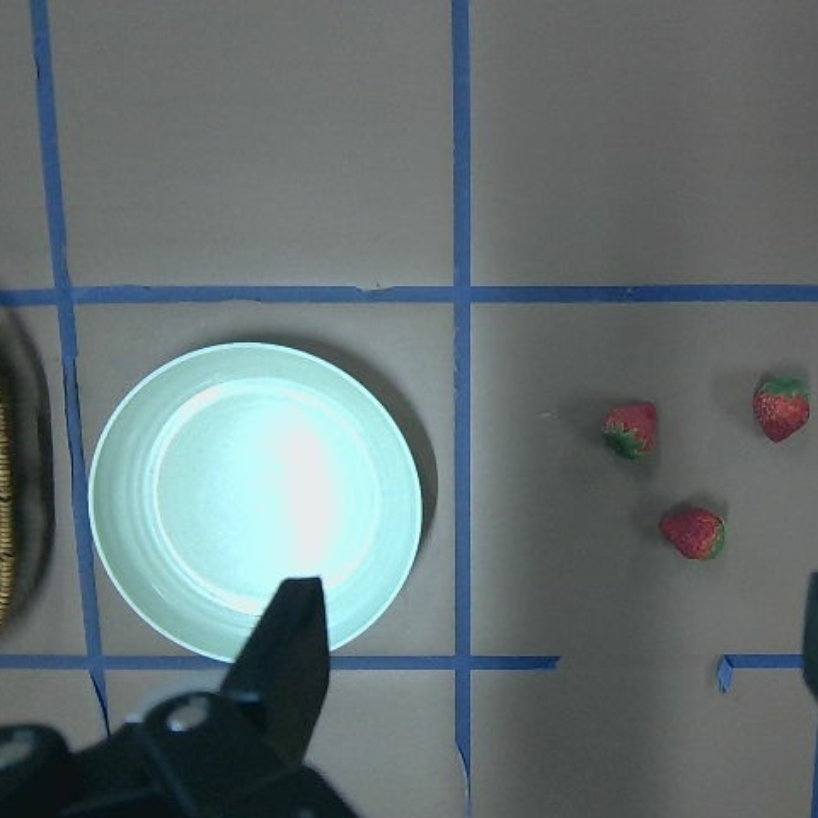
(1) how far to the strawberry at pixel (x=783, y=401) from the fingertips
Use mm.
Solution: I estimate 335mm.
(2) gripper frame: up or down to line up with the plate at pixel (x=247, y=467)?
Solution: It's down.
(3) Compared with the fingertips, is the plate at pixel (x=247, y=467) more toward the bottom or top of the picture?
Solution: The plate at pixel (x=247, y=467) is nearer the top of the picture than the fingertips.
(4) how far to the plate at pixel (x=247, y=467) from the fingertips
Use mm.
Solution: I estimate 368mm.
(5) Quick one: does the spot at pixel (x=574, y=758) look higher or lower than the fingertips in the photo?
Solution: The spot at pixel (x=574, y=758) is lower in the photo.
